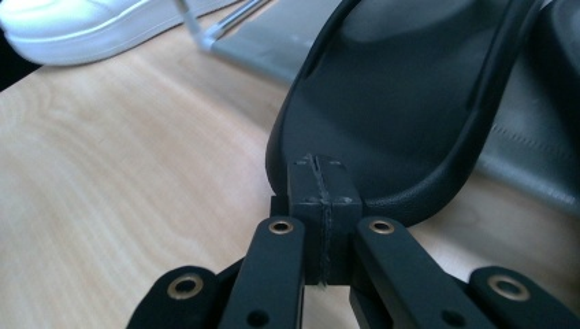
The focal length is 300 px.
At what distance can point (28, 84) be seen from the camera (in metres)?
0.309

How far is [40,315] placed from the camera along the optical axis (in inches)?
6.00

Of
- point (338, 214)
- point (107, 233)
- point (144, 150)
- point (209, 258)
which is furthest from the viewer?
point (144, 150)

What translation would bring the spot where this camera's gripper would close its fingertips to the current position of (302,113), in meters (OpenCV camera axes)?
(-0.002, -0.032, 0.034)

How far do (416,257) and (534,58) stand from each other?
174 millimetres

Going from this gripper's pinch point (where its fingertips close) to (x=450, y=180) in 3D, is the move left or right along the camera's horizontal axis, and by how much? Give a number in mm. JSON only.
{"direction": "right", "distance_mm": 50}

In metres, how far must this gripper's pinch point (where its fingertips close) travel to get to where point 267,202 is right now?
0.055

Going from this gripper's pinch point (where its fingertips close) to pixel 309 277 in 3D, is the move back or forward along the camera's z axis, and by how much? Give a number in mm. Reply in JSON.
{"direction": "back", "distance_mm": 32}

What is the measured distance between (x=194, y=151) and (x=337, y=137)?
106 mm

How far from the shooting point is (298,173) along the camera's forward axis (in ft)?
0.302

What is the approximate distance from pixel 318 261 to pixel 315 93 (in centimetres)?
9.8

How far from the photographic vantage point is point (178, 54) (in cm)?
27.4

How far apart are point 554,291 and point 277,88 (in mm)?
181

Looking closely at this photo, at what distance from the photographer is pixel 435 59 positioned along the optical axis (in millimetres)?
145

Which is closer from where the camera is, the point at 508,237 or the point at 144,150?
the point at 508,237

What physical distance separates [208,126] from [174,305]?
16.6cm

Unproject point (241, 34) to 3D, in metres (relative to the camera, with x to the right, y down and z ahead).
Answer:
(-0.042, -0.112, 0.258)

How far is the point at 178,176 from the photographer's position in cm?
18.7

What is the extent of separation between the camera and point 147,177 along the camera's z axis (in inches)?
7.59

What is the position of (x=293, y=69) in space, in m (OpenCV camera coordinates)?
(0.003, -0.068, 0.213)

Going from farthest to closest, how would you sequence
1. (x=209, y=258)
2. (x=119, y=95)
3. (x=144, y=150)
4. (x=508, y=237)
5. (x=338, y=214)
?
(x=119, y=95)
(x=144, y=150)
(x=209, y=258)
(x=508, y=237)
(x=338, y=214)

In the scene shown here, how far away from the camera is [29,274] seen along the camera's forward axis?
16.9 cm

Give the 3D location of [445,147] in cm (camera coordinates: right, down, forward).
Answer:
(5.9, -0.6, 11.2)

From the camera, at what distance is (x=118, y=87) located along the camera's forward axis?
0.265 m

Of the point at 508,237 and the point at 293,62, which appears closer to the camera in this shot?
the point at 508,237

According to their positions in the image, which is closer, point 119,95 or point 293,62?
point 293,62

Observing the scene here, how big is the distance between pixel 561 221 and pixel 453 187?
5.6 cm
